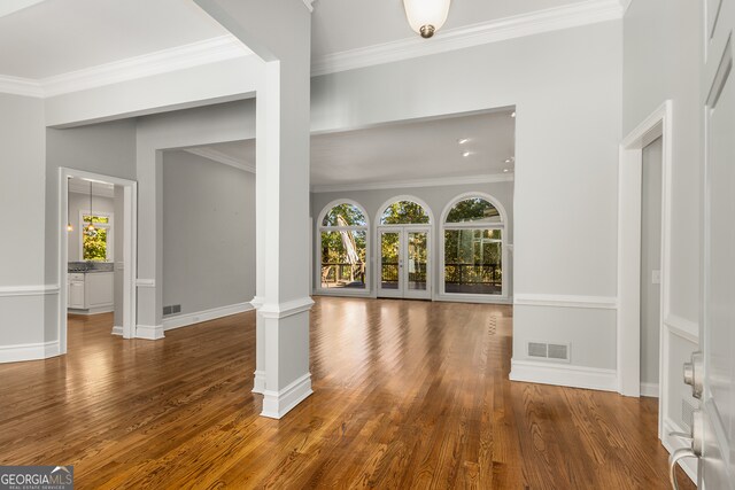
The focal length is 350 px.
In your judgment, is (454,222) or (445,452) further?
(454,222)

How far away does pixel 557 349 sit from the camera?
3.18 metres

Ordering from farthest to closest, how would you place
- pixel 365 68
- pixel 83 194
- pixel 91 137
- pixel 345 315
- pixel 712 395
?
pixel 83 194, pixel 345 315, pixel 91 137, pixel 365 68, pixel 712 395

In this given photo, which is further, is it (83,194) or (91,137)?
(83,194)

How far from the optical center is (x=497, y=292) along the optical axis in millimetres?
8469

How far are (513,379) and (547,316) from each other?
66 cm

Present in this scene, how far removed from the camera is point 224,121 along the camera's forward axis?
433 cm

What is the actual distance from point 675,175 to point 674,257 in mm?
507

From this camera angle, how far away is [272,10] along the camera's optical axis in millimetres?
2547

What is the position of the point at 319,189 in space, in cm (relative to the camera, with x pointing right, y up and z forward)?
(-134, 155, 994)

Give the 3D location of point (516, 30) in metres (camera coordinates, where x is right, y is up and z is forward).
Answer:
(1.36, 1.97, 3.23)

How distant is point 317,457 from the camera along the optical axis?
6.80 feet

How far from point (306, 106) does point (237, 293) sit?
16.4 ft

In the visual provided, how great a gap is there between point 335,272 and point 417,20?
8.05 metres

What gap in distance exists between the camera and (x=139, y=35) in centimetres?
317

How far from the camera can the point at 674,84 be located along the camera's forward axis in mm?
2143

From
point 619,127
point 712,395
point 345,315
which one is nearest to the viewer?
point 712,395

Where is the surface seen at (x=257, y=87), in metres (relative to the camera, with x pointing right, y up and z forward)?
(-0.99, 1.42, 3.18)

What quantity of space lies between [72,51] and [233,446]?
3954mm

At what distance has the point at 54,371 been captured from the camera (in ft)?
11.8

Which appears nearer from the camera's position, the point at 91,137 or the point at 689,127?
the point at 689,127

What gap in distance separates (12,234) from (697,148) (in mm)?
6104

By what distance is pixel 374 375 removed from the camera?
341 cm
